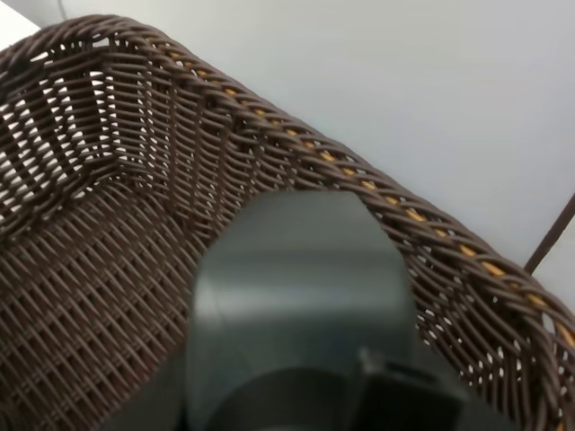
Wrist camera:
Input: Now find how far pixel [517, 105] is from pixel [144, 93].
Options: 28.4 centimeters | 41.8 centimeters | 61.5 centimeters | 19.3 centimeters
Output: 19.3 centimeters
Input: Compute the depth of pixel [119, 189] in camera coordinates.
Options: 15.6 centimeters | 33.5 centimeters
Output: 33.5 centimeters
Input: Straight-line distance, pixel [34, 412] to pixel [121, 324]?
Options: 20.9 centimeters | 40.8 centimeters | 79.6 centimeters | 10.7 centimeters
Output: 20.9 centimeters
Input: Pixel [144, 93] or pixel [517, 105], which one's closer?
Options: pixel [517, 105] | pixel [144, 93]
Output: pixel [517, 105]
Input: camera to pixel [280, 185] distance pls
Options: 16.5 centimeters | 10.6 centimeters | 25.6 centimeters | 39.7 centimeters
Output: 25.6 centimeters
